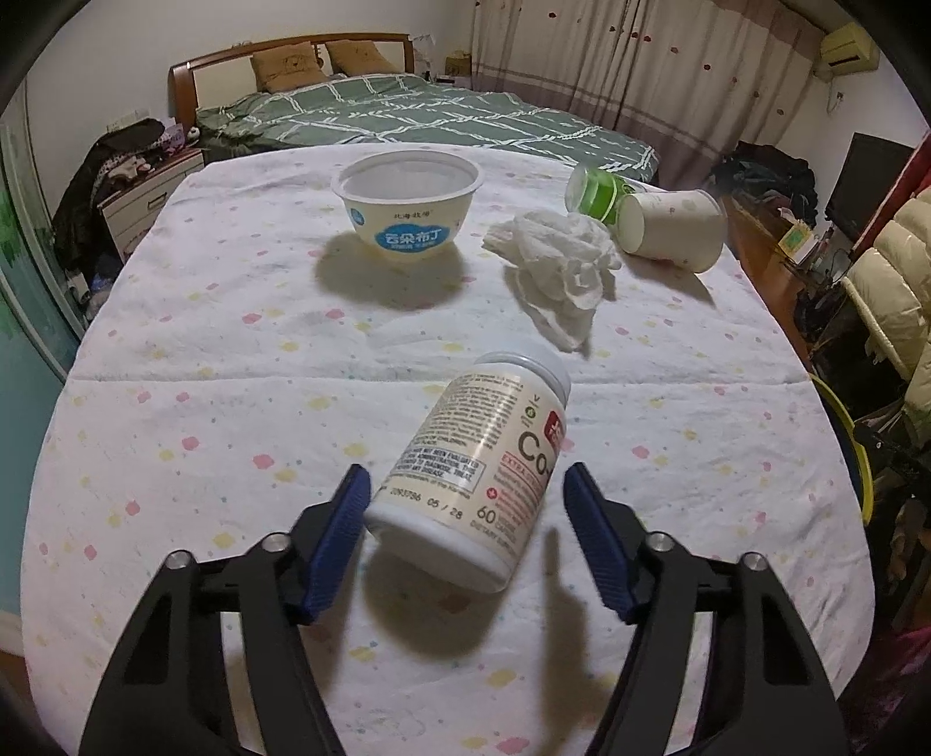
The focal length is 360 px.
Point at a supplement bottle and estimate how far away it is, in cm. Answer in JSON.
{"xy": [475, 465], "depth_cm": 9.2}
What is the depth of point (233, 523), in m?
0.109
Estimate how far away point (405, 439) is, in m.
0.142
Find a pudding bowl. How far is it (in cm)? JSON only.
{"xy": [407, 200], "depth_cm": 16.9}
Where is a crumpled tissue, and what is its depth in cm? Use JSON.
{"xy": [561, 273], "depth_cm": 19.0}
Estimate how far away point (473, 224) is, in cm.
25.3
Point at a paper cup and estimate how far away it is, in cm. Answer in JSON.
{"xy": [668, 227], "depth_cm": 22.7}
